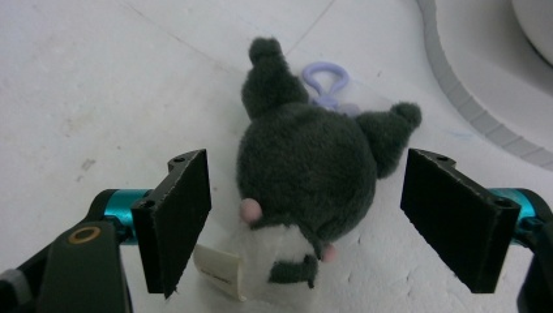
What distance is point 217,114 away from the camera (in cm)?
17.3

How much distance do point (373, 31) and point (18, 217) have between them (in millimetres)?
243

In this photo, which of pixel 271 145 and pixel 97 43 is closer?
pixel 271 145

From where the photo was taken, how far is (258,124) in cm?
11.8

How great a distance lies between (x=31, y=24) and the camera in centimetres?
20.8

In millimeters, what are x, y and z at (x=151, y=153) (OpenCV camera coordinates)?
(-74, -2, 169)

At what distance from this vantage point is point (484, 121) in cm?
15.0

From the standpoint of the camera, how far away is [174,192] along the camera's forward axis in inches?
2.94

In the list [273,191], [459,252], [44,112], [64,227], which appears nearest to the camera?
[459,252]

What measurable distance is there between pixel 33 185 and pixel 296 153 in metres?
0.17

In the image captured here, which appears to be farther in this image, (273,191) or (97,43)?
(97,43)

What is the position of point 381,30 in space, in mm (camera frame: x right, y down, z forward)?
(68, -81, 179)

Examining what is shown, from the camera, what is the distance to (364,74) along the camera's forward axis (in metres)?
0.17

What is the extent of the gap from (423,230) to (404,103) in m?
0.07

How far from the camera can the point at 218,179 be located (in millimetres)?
161

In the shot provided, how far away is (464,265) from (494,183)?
0.325ft

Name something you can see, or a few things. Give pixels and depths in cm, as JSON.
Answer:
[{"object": "plush toy", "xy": [307, 189], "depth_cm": 10.3}]

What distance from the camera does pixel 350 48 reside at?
178 mm
